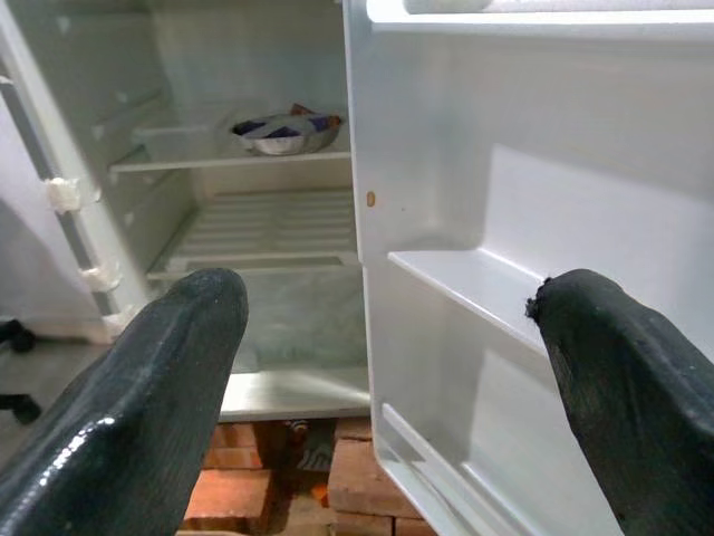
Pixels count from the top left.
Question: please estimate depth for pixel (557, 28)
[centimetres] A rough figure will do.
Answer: Roughly 23 centimetres from the viewpoint.

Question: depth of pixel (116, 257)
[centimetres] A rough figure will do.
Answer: That's 61 centimetres.

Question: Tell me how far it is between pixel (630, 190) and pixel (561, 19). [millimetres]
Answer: 117 millimetres

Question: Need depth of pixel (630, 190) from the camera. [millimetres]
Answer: The camera is 280 millimetres from pixel (630, 190).

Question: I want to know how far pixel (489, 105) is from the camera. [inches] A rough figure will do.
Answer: The camera is 14 inches from pixel (489, 105).

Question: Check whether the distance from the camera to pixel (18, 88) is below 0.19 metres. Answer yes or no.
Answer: No.

